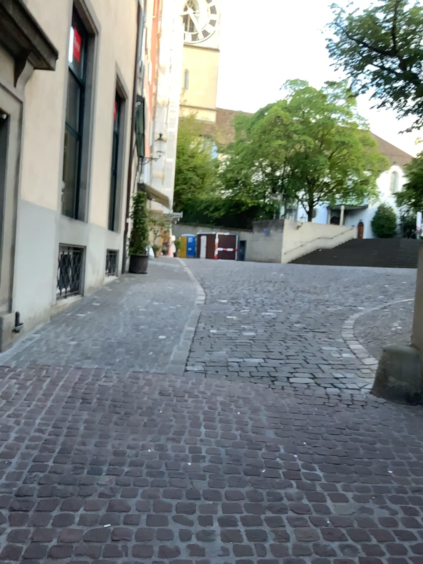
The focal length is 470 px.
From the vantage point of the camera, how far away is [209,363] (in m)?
4.86

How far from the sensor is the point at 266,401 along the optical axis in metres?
3.94

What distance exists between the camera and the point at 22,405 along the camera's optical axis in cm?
348

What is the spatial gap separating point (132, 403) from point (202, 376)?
3.24 feet

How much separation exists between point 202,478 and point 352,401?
187cm

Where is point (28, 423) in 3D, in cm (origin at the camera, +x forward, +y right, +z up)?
(319, -123, -100)

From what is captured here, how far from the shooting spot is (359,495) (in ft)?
8.36

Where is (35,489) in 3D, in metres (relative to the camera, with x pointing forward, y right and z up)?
(2.43, -0.91, -1.10)

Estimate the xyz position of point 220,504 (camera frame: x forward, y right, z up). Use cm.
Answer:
(239, 5, -116)

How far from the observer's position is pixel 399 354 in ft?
13.2

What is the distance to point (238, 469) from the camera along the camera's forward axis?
2.77 meters

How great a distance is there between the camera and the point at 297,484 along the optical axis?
8.62 feet

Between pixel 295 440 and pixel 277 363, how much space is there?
5.54 feet

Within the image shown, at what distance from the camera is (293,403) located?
3920 mm

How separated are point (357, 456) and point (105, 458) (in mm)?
1575

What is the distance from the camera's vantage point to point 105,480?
2553mm
